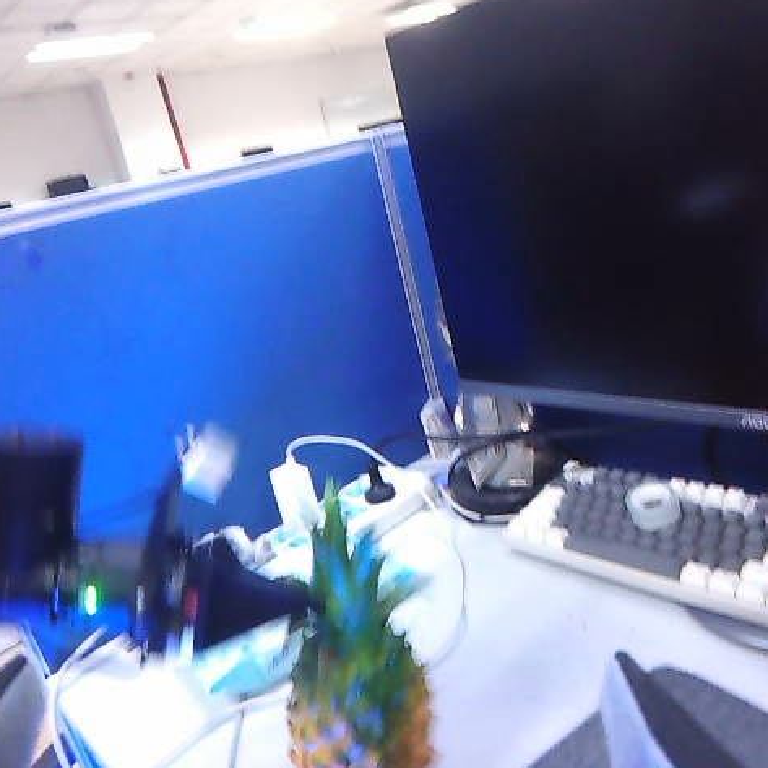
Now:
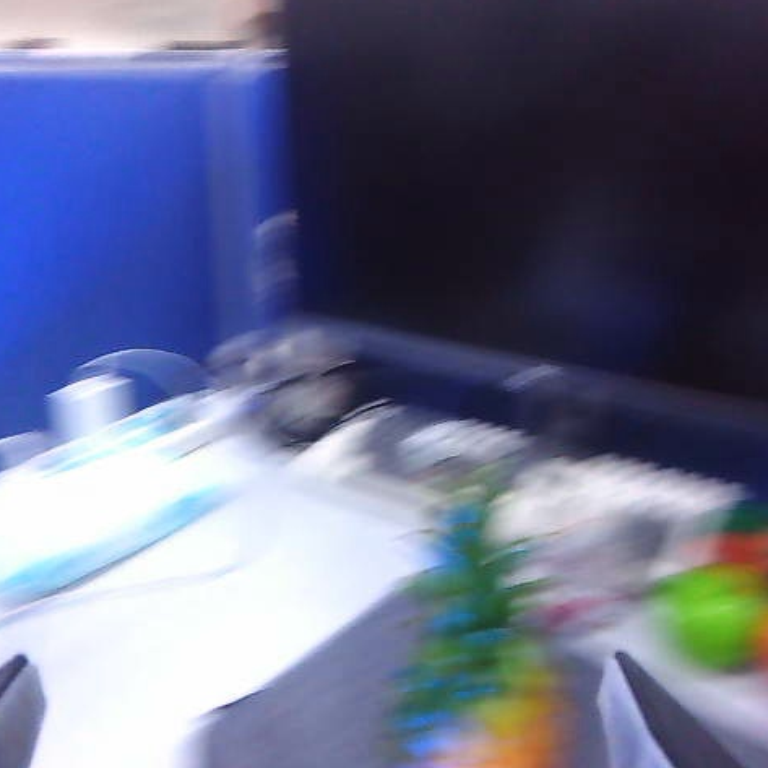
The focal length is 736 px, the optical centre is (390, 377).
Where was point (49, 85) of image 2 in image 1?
[223, 189]
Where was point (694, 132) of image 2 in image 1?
out of view
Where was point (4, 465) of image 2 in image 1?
hidden
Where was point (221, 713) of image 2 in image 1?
out of view
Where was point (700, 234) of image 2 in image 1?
out of view
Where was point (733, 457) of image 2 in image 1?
out of view
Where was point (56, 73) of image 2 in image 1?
[227, 177]
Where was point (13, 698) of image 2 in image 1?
on the gripper
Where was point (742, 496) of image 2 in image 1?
out of view
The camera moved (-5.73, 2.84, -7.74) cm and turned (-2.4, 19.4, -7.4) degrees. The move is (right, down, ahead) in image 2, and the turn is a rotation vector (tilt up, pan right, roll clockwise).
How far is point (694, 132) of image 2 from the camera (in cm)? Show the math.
Same point in image 1: out of view, so can't triangulate
Estimated depth ~ 56.1 cm
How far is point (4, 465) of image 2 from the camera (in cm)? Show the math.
Same point in image 1: hidden, so can't triangulate
Estimated depth ~ 85.7 cm
